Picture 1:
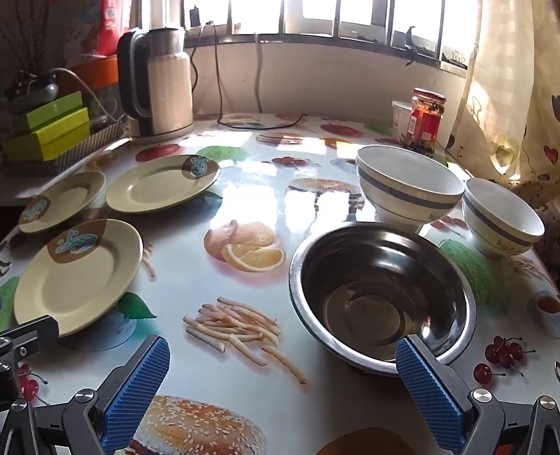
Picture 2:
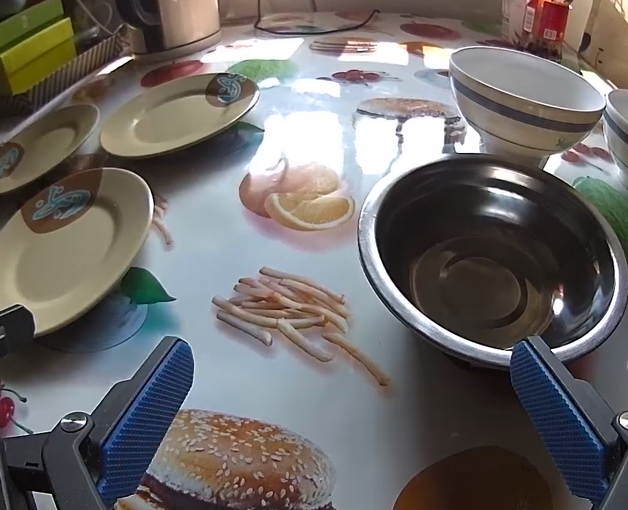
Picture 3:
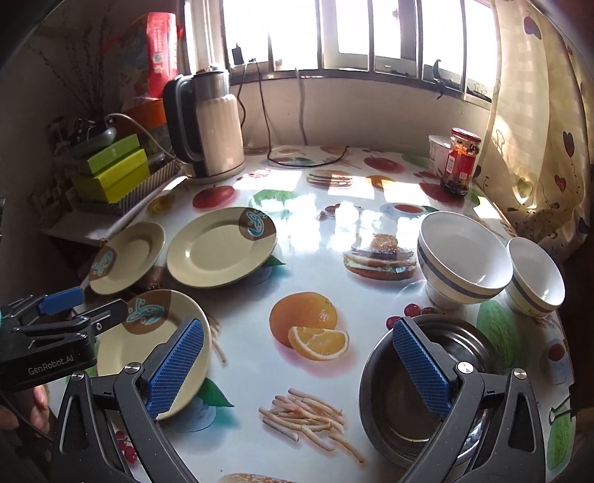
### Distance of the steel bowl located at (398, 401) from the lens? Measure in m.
About 0.143 m.

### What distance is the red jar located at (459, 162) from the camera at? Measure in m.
About 0.326 m from the camera.

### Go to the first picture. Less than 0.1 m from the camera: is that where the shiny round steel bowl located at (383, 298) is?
no

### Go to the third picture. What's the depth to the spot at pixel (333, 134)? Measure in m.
Estimated at 0.589 m.

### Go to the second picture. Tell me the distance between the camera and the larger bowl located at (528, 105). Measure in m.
0.170 m from the camera.

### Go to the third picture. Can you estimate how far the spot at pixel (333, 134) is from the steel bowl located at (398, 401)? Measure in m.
Somewhere around 0.641 m.

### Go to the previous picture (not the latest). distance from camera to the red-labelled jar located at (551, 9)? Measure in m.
0.331 m, roughly.

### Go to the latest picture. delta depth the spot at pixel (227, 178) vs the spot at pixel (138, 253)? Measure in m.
Around 0.170 m, I think.

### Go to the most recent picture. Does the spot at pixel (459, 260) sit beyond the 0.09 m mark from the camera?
yes

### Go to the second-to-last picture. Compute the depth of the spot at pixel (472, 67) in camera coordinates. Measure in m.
I'd say 0.232 m.

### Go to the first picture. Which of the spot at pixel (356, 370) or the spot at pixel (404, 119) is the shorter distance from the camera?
the spot at pixel (356, 370)

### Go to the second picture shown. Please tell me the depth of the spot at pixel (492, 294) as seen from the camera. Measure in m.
Looks like 0.176 m.

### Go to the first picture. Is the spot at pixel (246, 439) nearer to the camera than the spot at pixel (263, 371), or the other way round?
Pretty sure it's the spot at pixel (246, 439).

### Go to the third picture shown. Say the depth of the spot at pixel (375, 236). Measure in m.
The spot at pixel (375, 236) sits about 0.294 m away.

